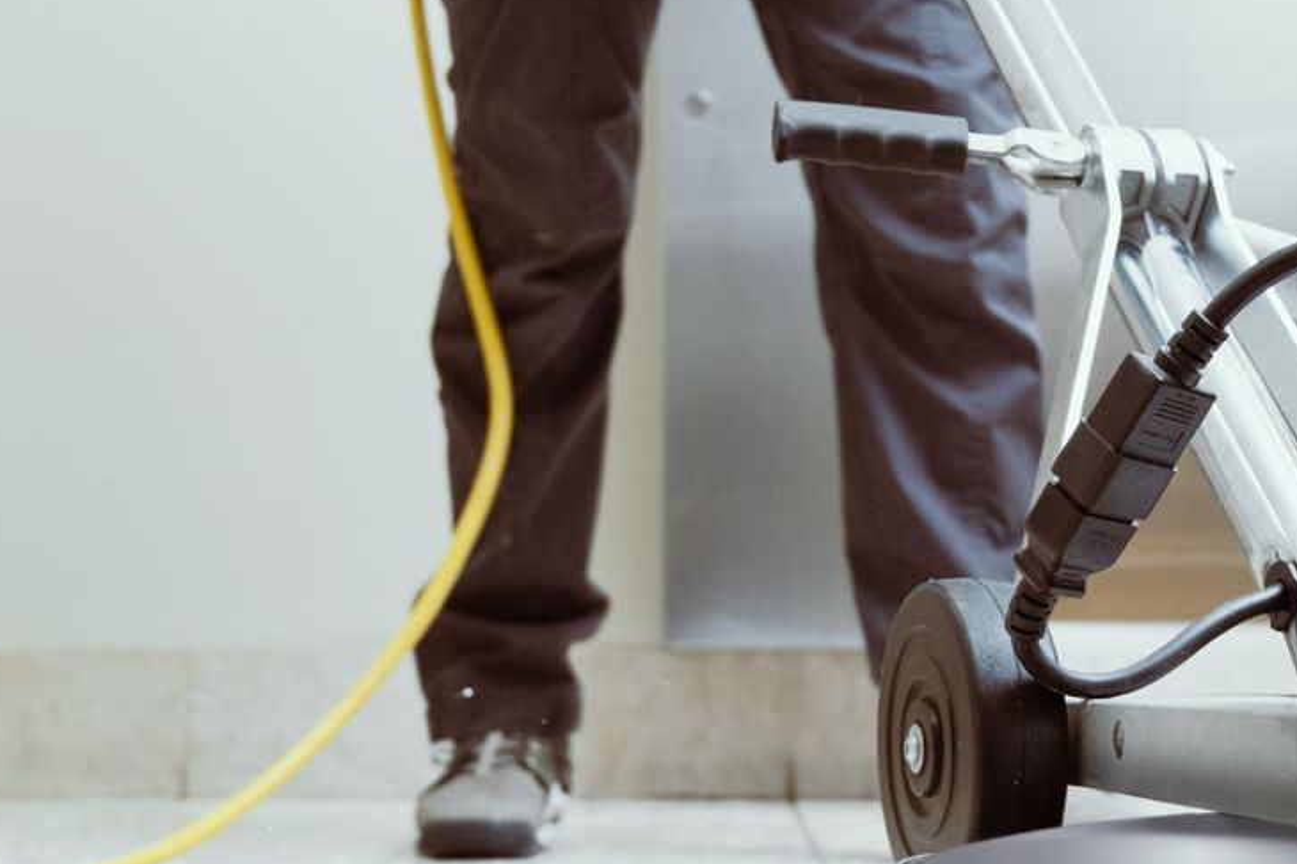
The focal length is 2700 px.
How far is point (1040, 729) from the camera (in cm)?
87.4
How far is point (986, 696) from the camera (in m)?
0.871
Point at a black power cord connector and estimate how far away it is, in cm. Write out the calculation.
Location: (1134, 489)
Endpoints: (1052, 690), (1292, 244)
Size in the image = √((1292 - 1052)² + (690 - 244)²) = 506 px
Physical size ≈ 15.4 cm
Depth = focal length · physical size / size in the image = 2700 · 15.4 / 506 = 82.2 cm
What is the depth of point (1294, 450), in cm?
92.9
